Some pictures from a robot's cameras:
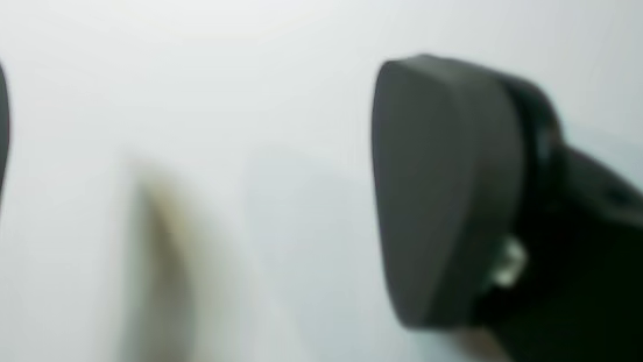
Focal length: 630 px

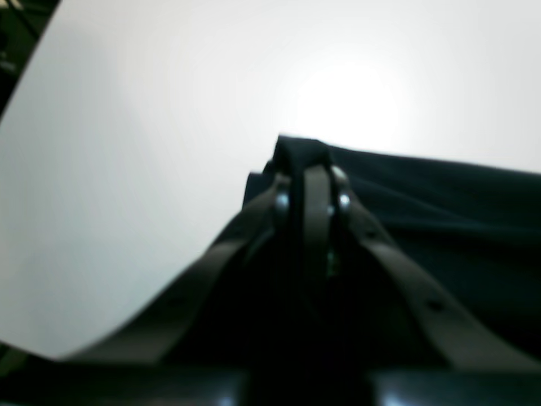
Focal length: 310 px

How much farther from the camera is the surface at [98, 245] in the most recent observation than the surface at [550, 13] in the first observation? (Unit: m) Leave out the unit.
0.080
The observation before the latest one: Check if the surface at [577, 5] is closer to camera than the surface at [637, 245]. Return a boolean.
False
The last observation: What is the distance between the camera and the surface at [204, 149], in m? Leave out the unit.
0.249
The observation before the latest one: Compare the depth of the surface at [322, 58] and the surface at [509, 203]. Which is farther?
surface at [322, 58]
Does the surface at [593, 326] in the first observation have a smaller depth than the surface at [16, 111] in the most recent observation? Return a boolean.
True
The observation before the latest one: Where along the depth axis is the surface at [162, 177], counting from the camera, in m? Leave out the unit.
0.178
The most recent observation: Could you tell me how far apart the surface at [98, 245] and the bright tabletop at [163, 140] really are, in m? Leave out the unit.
0.092
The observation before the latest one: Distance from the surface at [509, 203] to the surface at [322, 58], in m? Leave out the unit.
0.103
